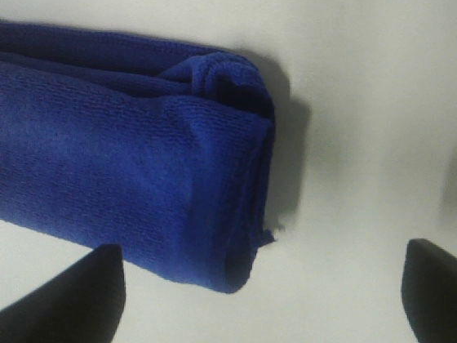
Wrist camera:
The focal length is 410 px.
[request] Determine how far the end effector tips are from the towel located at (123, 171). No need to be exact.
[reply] 3in
